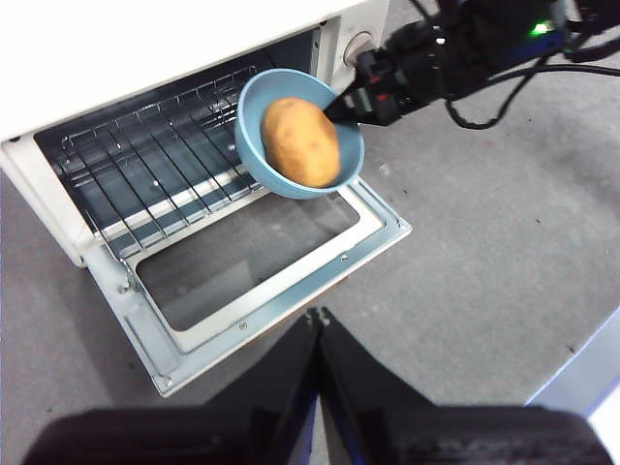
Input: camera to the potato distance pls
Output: Approx. 16.1 inches.
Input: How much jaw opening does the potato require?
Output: Approx. 2.8 inches.
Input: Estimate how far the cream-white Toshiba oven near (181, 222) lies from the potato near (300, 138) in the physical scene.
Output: Approx. 6.4 inches.
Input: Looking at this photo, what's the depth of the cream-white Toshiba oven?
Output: Approx. 18.5 inches.
